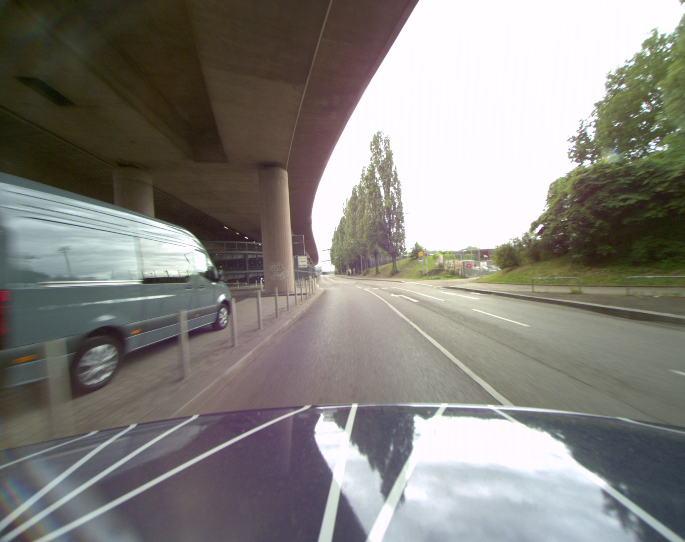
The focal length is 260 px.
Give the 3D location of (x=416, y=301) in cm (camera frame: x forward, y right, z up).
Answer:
(1373, 391, -160)

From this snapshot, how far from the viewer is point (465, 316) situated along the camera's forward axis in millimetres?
9087

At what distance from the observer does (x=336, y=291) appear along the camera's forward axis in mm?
21054

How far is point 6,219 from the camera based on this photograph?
114 inches

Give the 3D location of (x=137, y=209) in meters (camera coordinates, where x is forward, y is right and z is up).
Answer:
(17.76, -13.07, 3.97)

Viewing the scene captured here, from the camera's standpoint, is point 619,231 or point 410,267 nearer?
point 619,231

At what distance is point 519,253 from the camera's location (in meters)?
20.1

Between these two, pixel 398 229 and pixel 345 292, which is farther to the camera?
pixel 398 229

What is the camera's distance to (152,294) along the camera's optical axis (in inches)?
187

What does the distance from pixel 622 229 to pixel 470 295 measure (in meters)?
8.48

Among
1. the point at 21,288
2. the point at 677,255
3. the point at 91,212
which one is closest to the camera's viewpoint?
the point at 21,288

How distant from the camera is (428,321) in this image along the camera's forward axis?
27.5 feet

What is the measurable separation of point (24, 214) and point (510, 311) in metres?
11.9

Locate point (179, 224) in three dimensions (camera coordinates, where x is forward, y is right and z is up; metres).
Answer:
(41.71, -24.61, 7.14)

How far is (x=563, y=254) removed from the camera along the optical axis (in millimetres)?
17605

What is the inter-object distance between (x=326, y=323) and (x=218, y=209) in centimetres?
2606

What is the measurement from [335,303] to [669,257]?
16.4m

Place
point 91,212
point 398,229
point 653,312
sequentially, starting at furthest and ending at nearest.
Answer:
point 398,229
point 653,312
point 91,212

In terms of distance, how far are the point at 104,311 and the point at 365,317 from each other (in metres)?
7.20

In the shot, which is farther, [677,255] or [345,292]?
[345,292]

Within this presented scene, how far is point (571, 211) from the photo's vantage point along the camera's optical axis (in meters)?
14.0

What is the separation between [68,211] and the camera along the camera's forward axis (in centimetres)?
353

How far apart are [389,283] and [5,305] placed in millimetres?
28857
